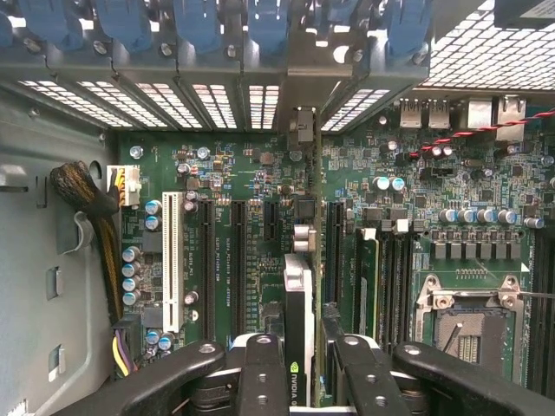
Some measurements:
The spot at pixel column 256, row 267 — depth? (Unit: inches) Roughly is fine. Format: JSON
=> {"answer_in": 9}
The spot at pixel column 459, row 259 — depth? (Unit: inches) Roughly is fine. Format: JSON
=> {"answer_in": 9}
The spot at pixel column 121, row 230 — depth? (Unit: inches) Roughly is fine. Format: JSON
=> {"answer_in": 8}
The spot at pixel column 296, row 171 — depth? (Unit: inches) Roughly is fine. Format: JSON
=> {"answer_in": 9}
The spot at pixel column 173, row 192 — depth? (Unit: inches) Roughly is fine. Format: JSON
=> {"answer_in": 8}
The spot at pixel column 150, row 215 — depth? (Unit: inches) Roughly is fine. Format: JSON
=> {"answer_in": 8}
